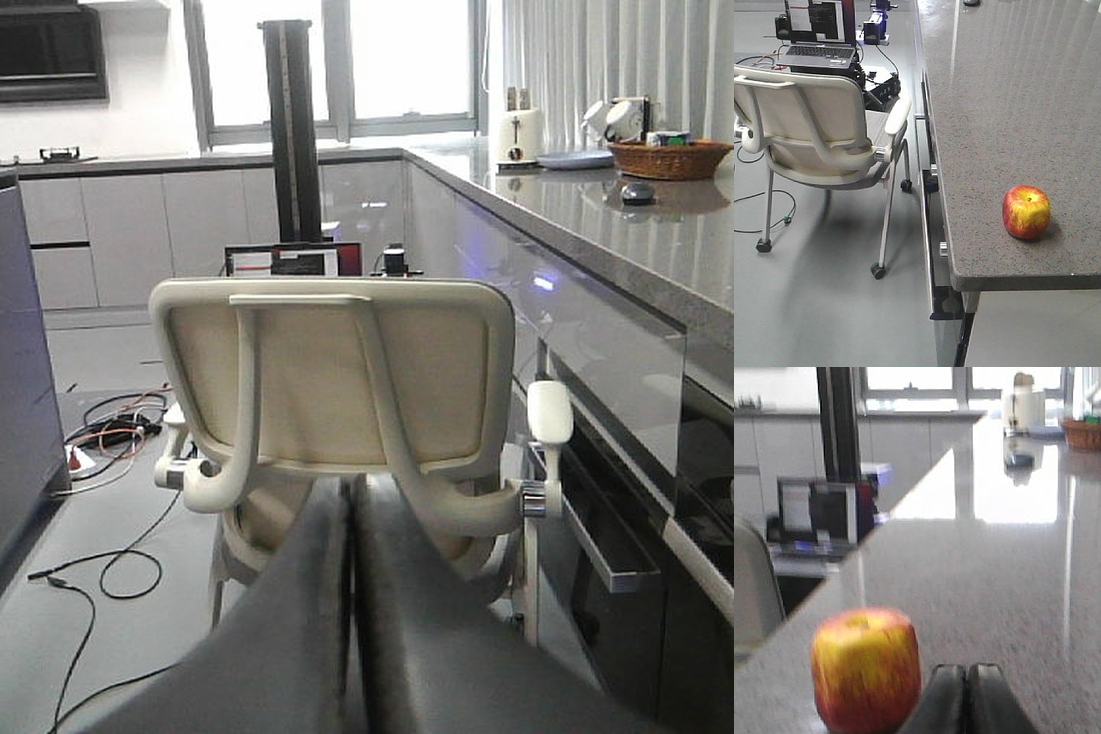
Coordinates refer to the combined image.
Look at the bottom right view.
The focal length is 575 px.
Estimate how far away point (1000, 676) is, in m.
0.116
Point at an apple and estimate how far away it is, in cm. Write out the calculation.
Pixel: (867, 670)
Endpoints: (812, 679), (919, 666)
Apparent size = √((919 - 812)² + (679 - 666)²) = 108 px
Actual size ≈ 6.3 cm
Depth = focal length × actual size / apparent size = 575 × 6.3 / 108 = 33.5 cm
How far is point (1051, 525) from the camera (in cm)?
85.9
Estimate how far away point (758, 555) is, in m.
0.871
